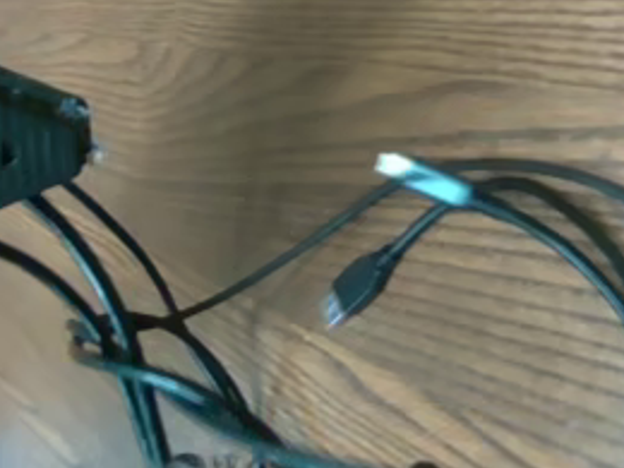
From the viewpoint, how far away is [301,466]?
1.162ft

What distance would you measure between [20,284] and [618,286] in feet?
1.668

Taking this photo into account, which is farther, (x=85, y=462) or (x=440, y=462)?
(x=85, y=462)

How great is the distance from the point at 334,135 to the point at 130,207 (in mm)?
190

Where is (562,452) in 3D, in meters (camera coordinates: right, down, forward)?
(0.082, 0.071, 0.255)

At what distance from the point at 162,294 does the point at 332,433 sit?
0.149 metres

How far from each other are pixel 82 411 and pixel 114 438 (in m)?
0.048

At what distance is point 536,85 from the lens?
10.38 inches

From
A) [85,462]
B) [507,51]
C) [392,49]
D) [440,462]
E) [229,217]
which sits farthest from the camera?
[85,462]

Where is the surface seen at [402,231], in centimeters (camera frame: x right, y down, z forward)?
(3.6, -0.1, 31.0)

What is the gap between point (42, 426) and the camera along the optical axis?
592 millimetres

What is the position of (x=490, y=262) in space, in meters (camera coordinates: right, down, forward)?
(0.064, 0.010, 0.277)

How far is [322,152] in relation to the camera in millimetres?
348

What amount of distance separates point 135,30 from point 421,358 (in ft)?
0.979

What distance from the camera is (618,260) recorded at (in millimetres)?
241

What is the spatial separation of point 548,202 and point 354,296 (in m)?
0.100

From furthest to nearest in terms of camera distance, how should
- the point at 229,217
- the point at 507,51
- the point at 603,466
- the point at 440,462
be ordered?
the point at 229,217 → the point at 440,462 → the point at 507,51 → the point at 603,466

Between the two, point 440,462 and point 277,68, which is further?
point 277,68

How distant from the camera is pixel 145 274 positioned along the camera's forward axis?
0.469m

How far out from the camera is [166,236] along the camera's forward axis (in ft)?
1.475

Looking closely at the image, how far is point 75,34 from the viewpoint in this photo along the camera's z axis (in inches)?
21.86

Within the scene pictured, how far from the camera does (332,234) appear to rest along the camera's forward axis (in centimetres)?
34.1
